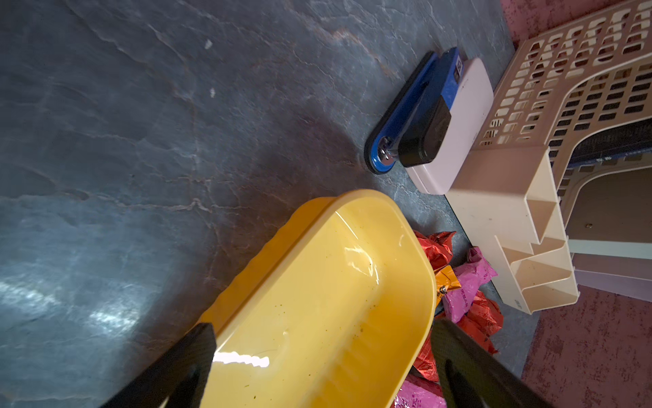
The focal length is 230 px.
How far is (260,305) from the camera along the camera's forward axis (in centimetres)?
18.9

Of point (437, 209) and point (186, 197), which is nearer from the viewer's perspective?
point (186, 197)

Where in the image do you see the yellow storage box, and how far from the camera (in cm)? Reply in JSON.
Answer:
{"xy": [352, 275], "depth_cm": 23.8}

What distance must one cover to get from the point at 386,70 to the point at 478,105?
135 millimetres

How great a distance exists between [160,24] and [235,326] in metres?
0.173

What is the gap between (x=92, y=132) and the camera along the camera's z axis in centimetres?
13.0

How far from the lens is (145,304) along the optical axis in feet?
0.493

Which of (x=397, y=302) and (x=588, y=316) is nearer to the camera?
(x=397, y=302)

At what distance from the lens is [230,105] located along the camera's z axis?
0.543 feet

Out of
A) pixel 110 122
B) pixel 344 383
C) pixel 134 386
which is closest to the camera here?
pixel 134 386

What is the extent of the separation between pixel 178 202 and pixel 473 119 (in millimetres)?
325

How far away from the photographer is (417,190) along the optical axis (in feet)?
0.940

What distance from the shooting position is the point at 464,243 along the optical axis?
36.2 centimetres

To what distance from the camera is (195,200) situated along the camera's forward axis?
160mm

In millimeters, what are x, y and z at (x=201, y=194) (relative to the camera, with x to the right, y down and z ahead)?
(-86, -5, 162)

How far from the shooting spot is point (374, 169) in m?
0.236

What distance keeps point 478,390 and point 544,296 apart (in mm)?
517

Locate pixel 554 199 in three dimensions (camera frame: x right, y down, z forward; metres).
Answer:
(0.284, -0.004, 0.280)
